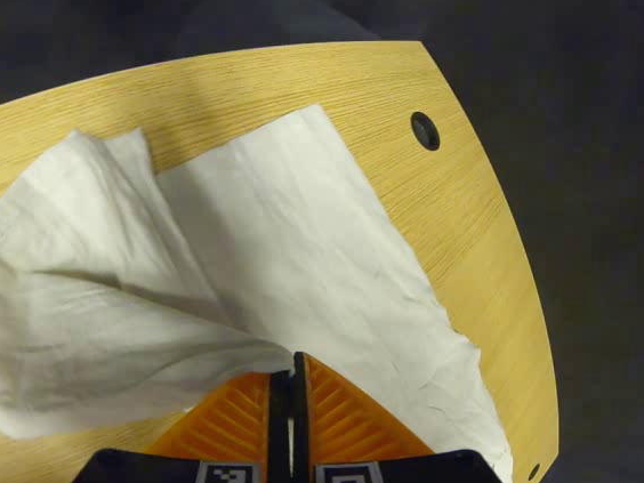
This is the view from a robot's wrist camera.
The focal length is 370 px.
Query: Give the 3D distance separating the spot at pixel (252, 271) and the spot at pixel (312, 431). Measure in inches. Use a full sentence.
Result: The Euclidean distance from the spot at pixel (252, 271) to the spot at pixel (312, 431) measures 7.7 inches.
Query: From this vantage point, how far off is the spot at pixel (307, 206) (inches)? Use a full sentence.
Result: The camera sees the spot at pixel (307, 206) at a depth of 12.5 inches.
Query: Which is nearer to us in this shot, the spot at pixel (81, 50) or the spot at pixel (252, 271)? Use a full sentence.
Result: Between the spot at pixel (81, 50) and the spot at pixel (252, 271), the one closer to the camera is the spot at pixel (252, 271).
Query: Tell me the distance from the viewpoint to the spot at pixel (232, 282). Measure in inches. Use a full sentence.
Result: From where the picture was taken, the spot at pixel (232, 282) is about 10.5 inches away.
